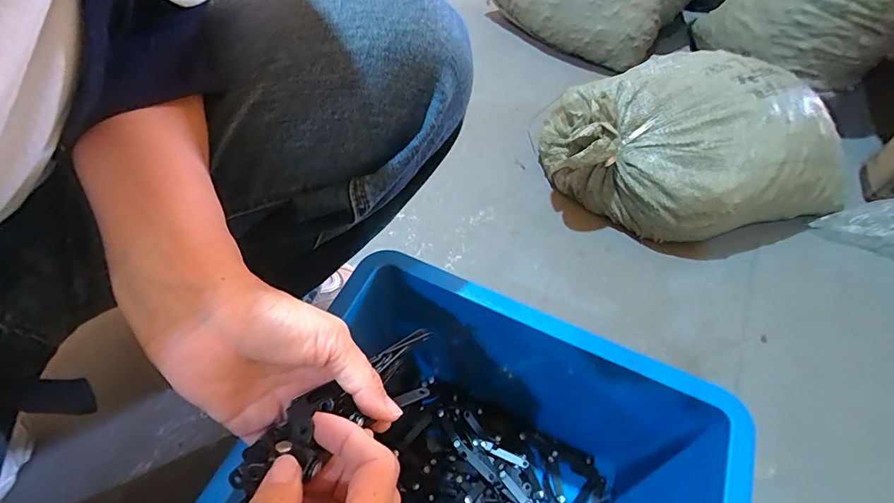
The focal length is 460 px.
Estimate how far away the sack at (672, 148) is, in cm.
67.0
